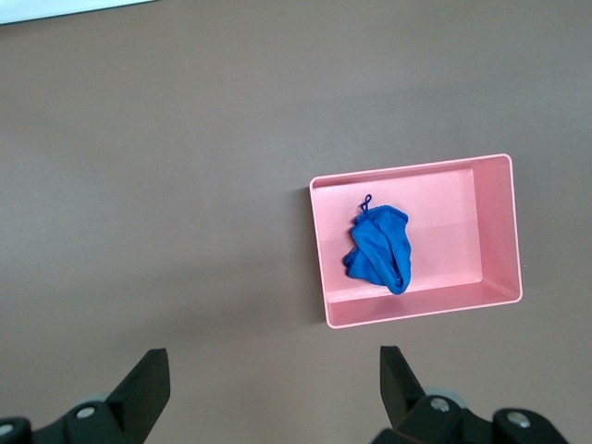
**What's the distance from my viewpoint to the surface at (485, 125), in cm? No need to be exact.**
64

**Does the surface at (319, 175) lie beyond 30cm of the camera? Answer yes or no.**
yes

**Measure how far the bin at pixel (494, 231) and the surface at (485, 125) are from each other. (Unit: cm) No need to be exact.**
19

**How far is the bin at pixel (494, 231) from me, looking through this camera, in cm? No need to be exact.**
61

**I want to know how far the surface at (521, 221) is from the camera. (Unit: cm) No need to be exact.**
66

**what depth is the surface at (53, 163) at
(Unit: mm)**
627

